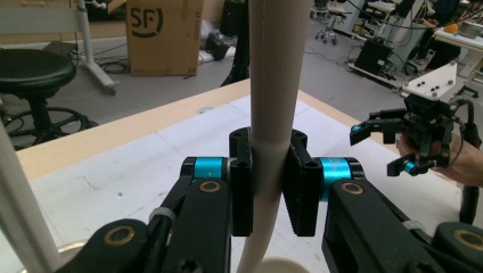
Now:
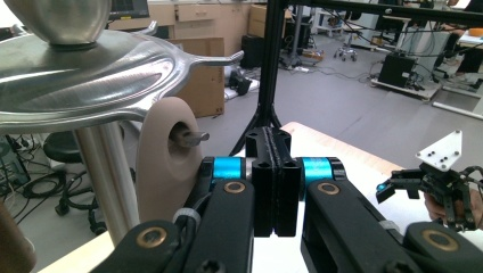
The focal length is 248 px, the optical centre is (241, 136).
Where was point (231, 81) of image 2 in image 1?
[208, 43]
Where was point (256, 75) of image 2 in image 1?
[235, 43]
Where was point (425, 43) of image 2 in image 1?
[403, 34]
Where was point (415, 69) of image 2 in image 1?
[390, 58]
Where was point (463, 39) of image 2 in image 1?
[438, 33]
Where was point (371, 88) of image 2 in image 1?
[347, 71]
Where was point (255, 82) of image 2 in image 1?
[233, 49]
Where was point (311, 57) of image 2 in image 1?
hidden
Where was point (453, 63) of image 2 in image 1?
[424, 60]
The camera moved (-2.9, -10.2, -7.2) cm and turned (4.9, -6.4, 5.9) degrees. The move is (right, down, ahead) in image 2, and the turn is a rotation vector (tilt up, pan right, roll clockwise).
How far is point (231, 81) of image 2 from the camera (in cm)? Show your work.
Same point in image 1: (208, 43)
Lens distortion: small
With the camera's turn undone = (208, 43) rotated by (-4.9, 6.4, -5.9) degrees = (228, 70)
Disparity in y = 70 − 81 = -11 px
Pixels from centre = 70 − 136 = -66 px
Depth = (focal length × move down − pixels from centre × move ahead) / disparity = (248 × (-10.2) − (-66) × (-7.2)) / (-11) = (-2529.6 − 475.2) / (-11) = -3004.8 / (-11) = 273.2 cm
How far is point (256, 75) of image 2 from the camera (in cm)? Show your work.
Same point in image 1: (235, 43)
Lens distortion: small
With the camera's turn undone = (235, 43) rotated by (-4.9, 6.4, -5.9) degrees = (254, 66)
Disparity in y = 66 − 75 = -9 px, too small to triangulate
Estimated depth ≈ 317.2 cm
